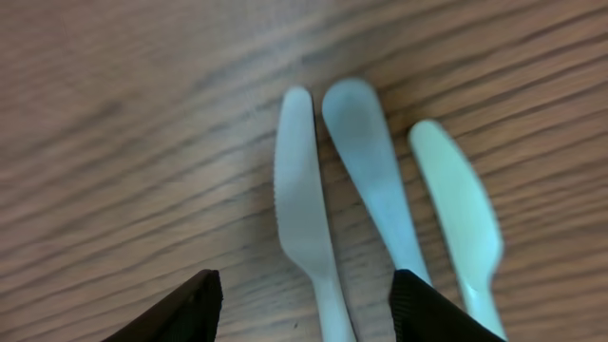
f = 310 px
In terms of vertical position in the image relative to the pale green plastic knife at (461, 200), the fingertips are further down.
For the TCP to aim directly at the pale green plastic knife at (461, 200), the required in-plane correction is 0.069 meters right and 0.004 meters up.
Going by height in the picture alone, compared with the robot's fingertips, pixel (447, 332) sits lower.
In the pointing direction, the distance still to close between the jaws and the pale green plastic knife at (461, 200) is 0.044 meters.
